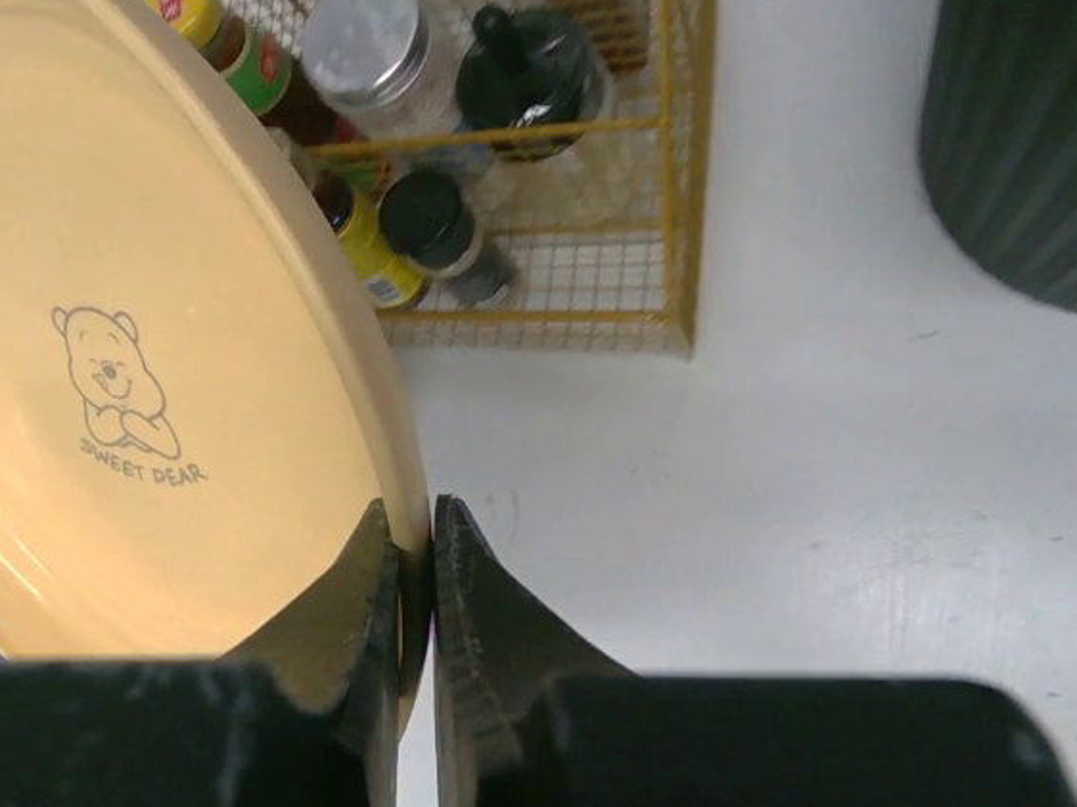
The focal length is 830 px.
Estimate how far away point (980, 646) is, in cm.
38.9
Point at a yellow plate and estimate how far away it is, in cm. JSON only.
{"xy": [73, 313], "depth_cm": 18.4}
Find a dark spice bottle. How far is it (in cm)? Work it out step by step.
Pixel: (430, 223)
Opposite edges: (418, 268), (477, 225)
Size in the image = sqrt((477 - 418)^2 + (268 - 225)^2) = 73 px
Physical size ≈ 3.3 cm
Distance = focal length * physical size / size in the image = 830 * 3.3 / 73 = 37.5 cm
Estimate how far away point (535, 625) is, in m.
0.087
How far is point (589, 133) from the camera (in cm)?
36.5
